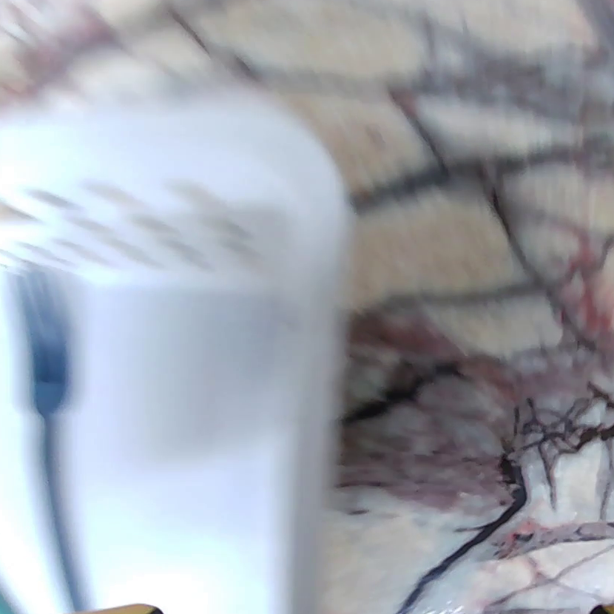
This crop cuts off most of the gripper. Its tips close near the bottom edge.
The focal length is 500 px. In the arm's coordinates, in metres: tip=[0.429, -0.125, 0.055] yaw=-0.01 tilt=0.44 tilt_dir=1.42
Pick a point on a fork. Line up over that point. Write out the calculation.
Fork: at (38, 294)
Going straight down, the gripper lands at: (379, 520)
Gap right in the picture ~ -0.112 m
Gap up in the picture ~ 0.070 m
Picture right, in the arm's axes = (cos(yaw), sin(yaw)) = (cos(-0.01), sin(-0.01)) = (1.000, -0.010)
Picture up, in the arm's axes = (-sin(yaw), cos(yaw)) = (0.010, 1.000)
Move = gap right * picture right + gap up * picture up = -0.112 * (1.000, -0.010) + 0.070 * (0.010, 1.000) = (-0.111, 0.071) m
Goal = tip + move = (0.429, -0.125) + (-0.111, 0.071) = (0.318, -0.054) m
Length of the move = sqrt((-0.111)**2 + 0.071**2) = 0.132 m
Lined up to begin with (within 0.02 m)? 0.132 >= 0.02, so no
